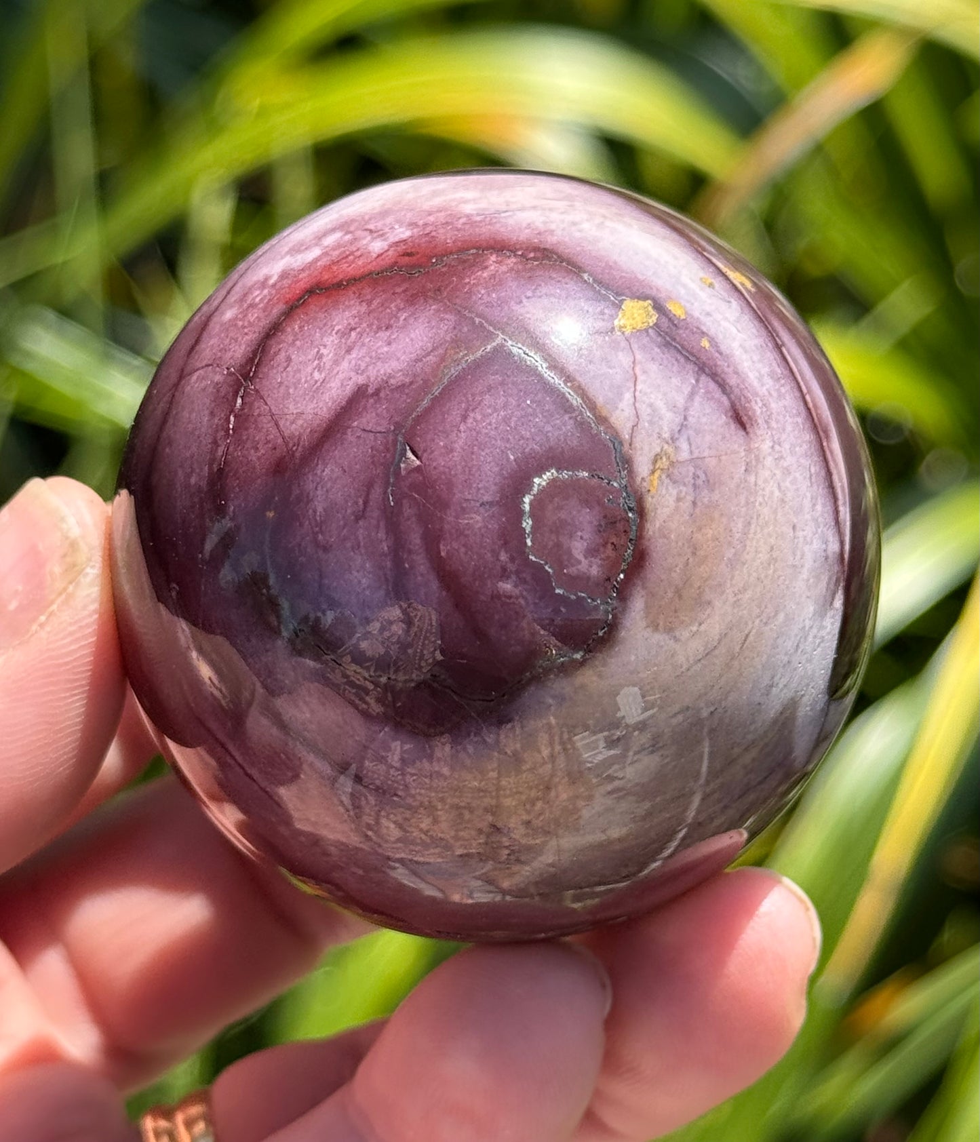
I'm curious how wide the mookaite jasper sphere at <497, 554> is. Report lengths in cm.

6.1

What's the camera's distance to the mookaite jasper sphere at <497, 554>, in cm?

14.5

